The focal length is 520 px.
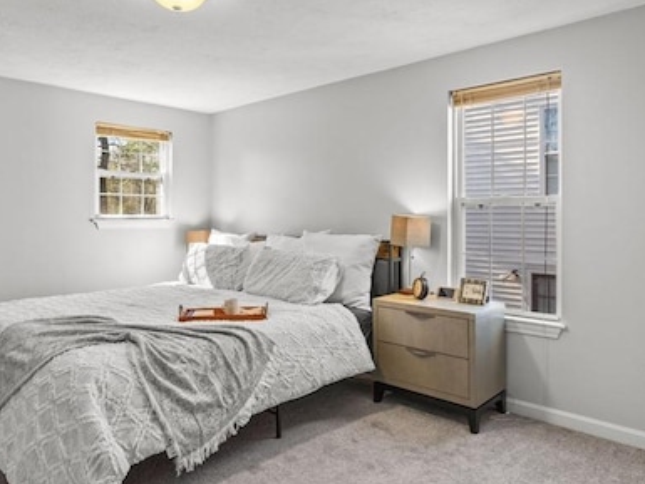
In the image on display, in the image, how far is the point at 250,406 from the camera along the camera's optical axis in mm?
2640

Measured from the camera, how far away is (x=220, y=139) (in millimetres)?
5538

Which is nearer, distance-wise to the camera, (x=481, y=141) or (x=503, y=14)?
(x=503, y=14)

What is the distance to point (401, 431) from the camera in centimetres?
307

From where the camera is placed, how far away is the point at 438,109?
144 inches

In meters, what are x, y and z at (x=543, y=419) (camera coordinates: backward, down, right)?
(-3.20, 1.07, 1.34)

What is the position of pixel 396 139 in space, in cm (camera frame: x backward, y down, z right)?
(-393, -78, 56)

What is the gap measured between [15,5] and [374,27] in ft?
6.51

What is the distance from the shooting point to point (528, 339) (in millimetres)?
3258

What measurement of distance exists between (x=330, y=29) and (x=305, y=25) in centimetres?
16

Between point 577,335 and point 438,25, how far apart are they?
200 centimetres

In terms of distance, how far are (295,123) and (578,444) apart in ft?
10.8

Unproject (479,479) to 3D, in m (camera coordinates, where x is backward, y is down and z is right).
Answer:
(-2.51, 1.11, 0.74)

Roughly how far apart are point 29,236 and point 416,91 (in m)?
3.34

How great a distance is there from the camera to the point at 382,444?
2895 mm

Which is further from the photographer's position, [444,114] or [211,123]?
[211,123]

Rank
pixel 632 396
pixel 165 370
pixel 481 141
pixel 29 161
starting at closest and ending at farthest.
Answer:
pixel 165 370, pixel 632 396, pixel 481 141, pixel 29 161

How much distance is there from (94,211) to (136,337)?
8.83 feet

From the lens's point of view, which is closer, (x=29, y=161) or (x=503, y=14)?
(x=503, y=14)

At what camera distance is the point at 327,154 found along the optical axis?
14.6ft

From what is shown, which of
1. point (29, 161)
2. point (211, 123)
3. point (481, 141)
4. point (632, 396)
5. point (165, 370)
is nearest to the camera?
point (165, 370)

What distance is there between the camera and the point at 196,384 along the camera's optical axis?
8.09ft

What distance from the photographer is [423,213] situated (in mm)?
3771
